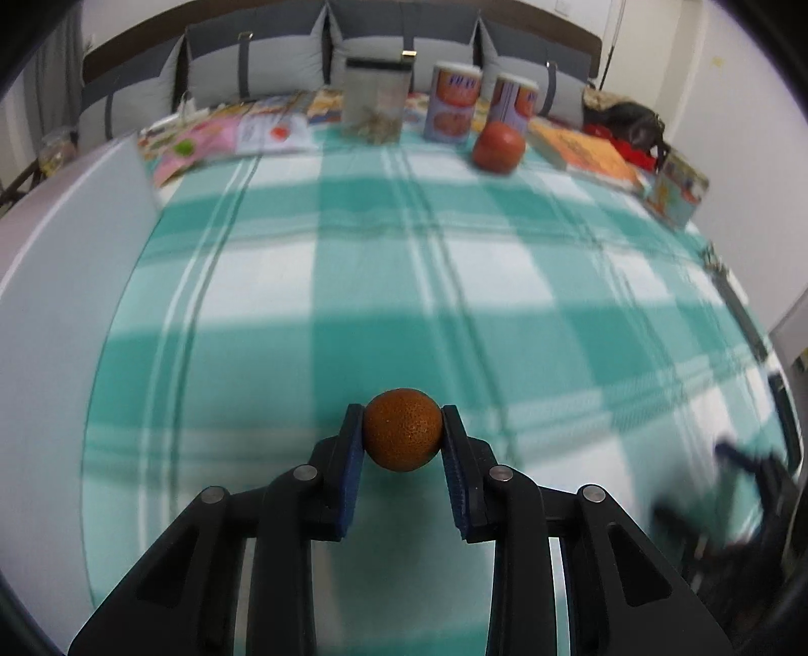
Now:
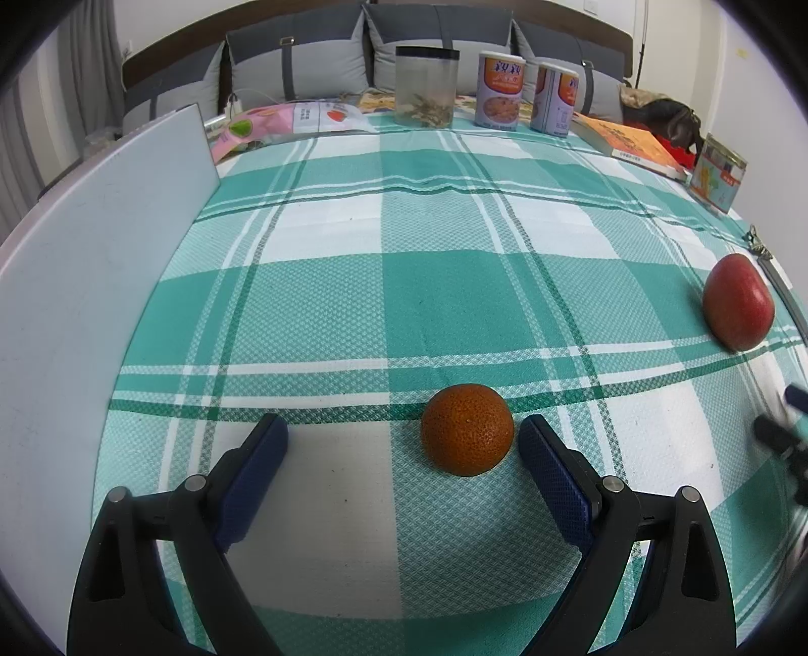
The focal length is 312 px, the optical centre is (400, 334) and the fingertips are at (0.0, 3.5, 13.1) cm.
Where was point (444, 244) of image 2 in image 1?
[374, 300]
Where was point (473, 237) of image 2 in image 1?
[404, 289]
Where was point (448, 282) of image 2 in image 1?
[373, 347]
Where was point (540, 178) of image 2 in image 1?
[483, 206]
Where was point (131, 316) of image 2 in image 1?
[86, 380]
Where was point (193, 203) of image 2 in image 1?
[134, 246]
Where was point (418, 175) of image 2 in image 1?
[356, 209]
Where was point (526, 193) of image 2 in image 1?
[466, 225]
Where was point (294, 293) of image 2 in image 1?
[229, 365]
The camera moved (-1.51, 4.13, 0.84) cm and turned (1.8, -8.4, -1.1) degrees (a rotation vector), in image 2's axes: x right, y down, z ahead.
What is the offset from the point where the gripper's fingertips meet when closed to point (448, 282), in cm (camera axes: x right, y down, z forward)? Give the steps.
Same point in image 1: (373, 347)
Lens distortion: small
Corrected for the turn = (373, 347) rotated by (-1.8, 8.4, 1.1) degrees = (418, 357)
Shift in y = 357 − 282 = 75 px
Pixels from centre = 357 − 334 = 23 px
Depth = (focal length × move down − pixels from centre × move ahead) ÷ shift = (312 × 4.13 − 23 × 0.84) ÷ 75 = (1288.56 − 19.32) ÷ 75 = 1269.24 ÷ 75 = 16.9 cm
Right of the camera = (x − centre x) × depth ÷ focal length = (448 − 400) × 16.9 ÷ 312 = 2.6 cm
Down from the camera = (y − centre y) × depth ÷ focal length = (282 − 334) × 16.9 ÷ 312 = -2.8 cm
From the fingertips = (right, down, depth) − fingertips = (2.6, -2.8, 16.9) − (0.0, 3.5, 13.1) = (2.6, -6.3, 3.8) cm
Between the fingers? no
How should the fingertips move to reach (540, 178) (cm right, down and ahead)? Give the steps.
Same point in image 1: (483, 206)
Lens distortion: too large to triangulate
Depth by eye ≈ 25.2 cm
Right of the camera ≈ 13.5 cm
Down from the camera ≈ -15.0 cm
From the fingertips = (right, down, depth) − fingertips = (13.5, -15.0, 25.2) − (0.0, 3.5, 13.1) = (13.5, -18.5, 12.1) cm
Between the fingers? no
